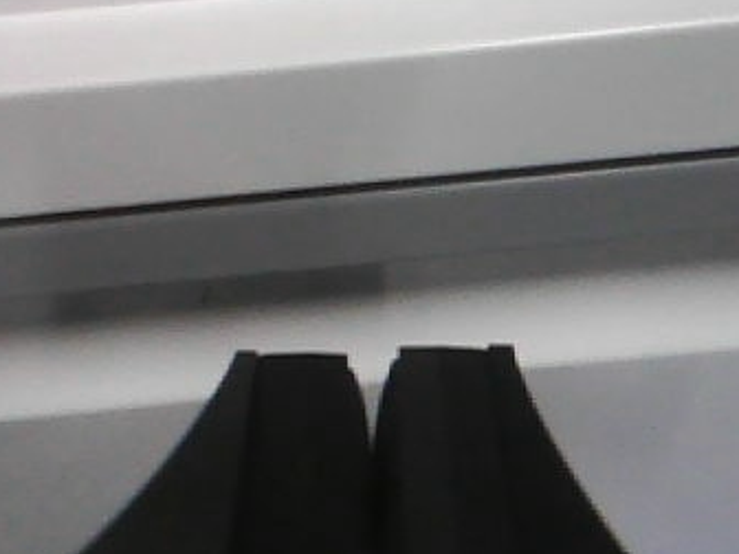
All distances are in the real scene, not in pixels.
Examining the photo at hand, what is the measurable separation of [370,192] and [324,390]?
7.7cm

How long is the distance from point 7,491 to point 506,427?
0.147 metres

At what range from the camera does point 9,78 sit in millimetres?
167

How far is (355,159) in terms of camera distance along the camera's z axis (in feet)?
0.575

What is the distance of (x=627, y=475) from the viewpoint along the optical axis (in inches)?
9.13

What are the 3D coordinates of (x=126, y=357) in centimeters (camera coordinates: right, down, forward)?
(-4.5, 1.5, 20.7)

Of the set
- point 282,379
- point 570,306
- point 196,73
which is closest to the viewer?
point 282,379

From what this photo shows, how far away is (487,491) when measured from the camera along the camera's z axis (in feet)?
0.304

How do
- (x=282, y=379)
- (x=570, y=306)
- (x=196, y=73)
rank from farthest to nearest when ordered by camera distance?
(x=570, y=306) > (x=196, y=73) > (x=282, y=379)

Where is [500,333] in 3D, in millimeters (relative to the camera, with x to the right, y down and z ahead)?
(25, 10, 207)

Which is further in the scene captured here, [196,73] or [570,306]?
[570,306]

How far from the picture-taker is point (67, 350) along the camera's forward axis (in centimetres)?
20.7

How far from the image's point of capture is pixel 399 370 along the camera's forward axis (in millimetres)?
114

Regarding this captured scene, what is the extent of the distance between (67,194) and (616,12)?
9.3 centimetres

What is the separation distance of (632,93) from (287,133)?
0.181 feet

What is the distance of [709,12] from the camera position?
0.549 feet

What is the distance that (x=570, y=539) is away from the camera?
8.9 cm

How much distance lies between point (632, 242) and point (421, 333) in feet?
0.143

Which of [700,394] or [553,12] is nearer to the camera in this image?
[553,12]

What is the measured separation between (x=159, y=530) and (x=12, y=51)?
10.9 cm

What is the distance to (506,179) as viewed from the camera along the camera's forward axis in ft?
0.599

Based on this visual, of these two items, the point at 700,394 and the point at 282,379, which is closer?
the point at 282,379

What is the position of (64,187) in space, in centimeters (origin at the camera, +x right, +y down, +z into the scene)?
(-4.9, -1.4, 17.5)
